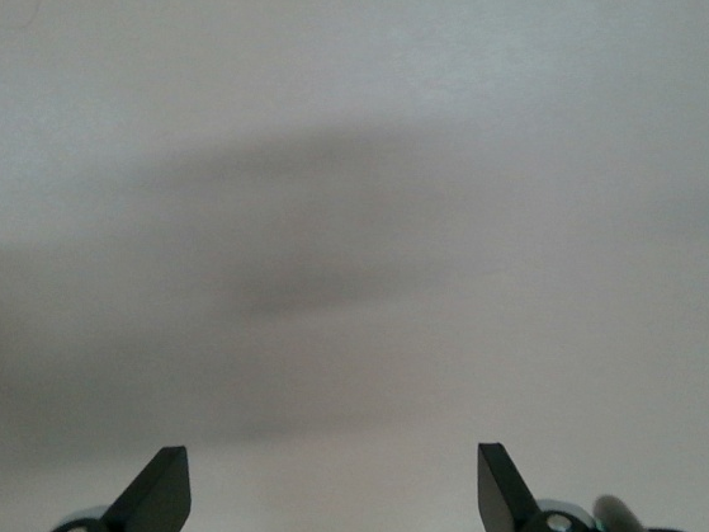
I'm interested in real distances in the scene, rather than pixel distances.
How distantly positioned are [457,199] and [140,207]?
26.7cm

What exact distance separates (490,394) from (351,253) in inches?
7.28

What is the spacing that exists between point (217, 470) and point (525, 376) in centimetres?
32.0

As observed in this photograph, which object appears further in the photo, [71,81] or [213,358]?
[213,358]

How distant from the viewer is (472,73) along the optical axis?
1.214ft

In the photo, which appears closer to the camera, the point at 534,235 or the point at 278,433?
the point at 534,235

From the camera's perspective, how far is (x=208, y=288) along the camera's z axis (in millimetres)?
439

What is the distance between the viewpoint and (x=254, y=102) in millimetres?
389

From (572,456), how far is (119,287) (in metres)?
0.45

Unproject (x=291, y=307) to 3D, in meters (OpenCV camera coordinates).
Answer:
(-0.056, 0.037, 0.439)

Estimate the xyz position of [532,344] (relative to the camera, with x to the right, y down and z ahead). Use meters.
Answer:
(0.159, 0.070, 0.433)

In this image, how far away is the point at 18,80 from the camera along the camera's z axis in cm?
39.7

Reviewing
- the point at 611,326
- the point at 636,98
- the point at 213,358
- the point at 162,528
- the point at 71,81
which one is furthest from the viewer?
the point at 213,358

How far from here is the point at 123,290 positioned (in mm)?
446

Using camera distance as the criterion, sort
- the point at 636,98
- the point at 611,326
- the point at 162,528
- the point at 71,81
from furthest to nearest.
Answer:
the point at 611,326
the point at 71,81
the point at 636,98
the point at 162,528

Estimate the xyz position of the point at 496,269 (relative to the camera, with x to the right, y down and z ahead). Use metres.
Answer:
(0.121, 0.003, 0.415)

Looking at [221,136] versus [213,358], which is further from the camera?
[213,358]

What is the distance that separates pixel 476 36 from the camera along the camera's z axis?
0.36 meters

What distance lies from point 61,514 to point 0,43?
0.47 metres

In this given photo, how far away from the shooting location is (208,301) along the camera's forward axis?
443 millimetres

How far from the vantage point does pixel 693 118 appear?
1.205 feet

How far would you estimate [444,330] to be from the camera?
43.5 centimetres

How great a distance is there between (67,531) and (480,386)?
1.286 feet
